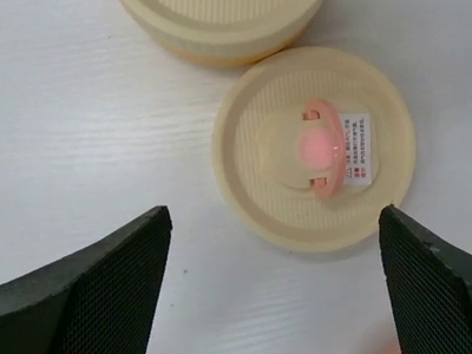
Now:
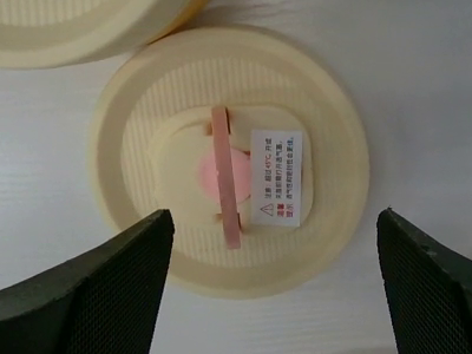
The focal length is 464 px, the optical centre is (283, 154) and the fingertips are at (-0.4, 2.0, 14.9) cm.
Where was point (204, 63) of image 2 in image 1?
[302, 72]
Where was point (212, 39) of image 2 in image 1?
[308, 54]
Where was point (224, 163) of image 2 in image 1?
[318, 138]
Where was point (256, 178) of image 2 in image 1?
[340, 148]
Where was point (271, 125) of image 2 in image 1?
[348, 110]
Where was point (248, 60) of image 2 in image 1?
[330, 69]
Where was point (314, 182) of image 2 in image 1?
[379, 150]
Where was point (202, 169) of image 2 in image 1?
[300, 144]
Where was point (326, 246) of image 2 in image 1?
[390, 198]
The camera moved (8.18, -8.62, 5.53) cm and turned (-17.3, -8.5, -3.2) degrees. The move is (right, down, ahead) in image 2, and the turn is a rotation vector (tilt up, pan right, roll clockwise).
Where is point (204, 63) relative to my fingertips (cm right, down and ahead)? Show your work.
Match in image 1: (302, 72)
Lens distortion: small
Corrected for the turn = (302, 72) rotated by (17.3, 8.5, 3.2) degrees = (388, -86)
Parallax in x = 388 − 204 = 184 px
Pixels from centre = 388 − 283 = 105 px
Depth = (focal length × move right − pixels from centre × move ahead) / parallax = (464 × 8.18 − 105 × 5.53) / 184 = (3795.52 − 580.65) / 184 = 3214.87 / 184 = 17.5 cm
Right of the camera = (x − centre x) × depth / focal length = (204 − 283) × 17.5 / 464 = -3.0 cm
Down from the camera = (y − centre y) × depth / focal length = (63 − 154) × 17.5 / 464 = -3.4 cm
Offset = (right, down, depth) − fingertips = (-3.0, -3.4, 17.5) − (-0.4, 2.0, 14.9) = (-2.6, -5.4, 2.6) cm
Between the fingers? no
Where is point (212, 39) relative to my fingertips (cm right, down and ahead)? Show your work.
Match in image 1: (308, 54)
Lens distortion: small
Corrected for the turn = (308, 54) rotated by (17.3, 8.5, 3.2) degrees = (397, -109)
Parallax in x = 397 − 212 = 185 px
Pixels from centre = 397 − 283 = 114 px
Depth = (focal length × move right − pixels from centre × move ahead) / parallax = (464 × 8.18 − 114 × 5.53) / 185 = (3795.52 − 630.42) / 185 = 3165.1 / 185 = 17.1 cm
Right of the camera = (x − centre x) × depth / focal length = (212 − 283) × 17.1 / 464 = -2.6 cm
Down from the camera = (y − centre y) × depth / focal length = (39 − 154) × 17.1 / 464 = -4.2 cm
Offset = (right, down, depth) − fingertips = (-2.6, -4.2, 17.1) − (-0.4, 2.0, 14.9) = (-2.2, -6.2, 2.2) cm
Between the fingers? no
